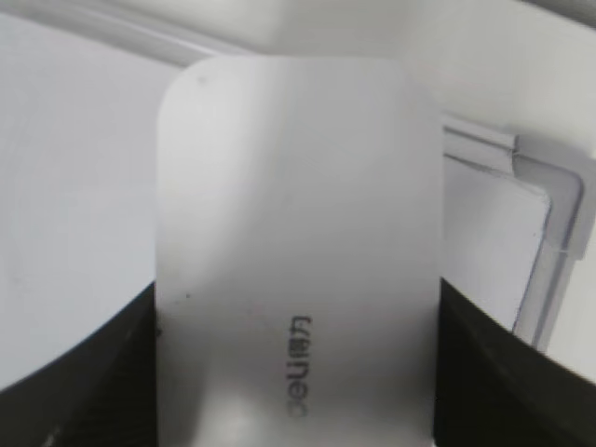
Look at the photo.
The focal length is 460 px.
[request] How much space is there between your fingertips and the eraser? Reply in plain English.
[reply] From the end effector fingertips to the eraser it is 1.2 inches.
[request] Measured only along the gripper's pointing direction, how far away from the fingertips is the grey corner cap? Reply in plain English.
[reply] Measured along the approach axis, the fingertips are short of the grey corner cap by 4.3 inches.
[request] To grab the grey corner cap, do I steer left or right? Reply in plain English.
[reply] Relative to the end effector, the grey corner cap falls on the right.
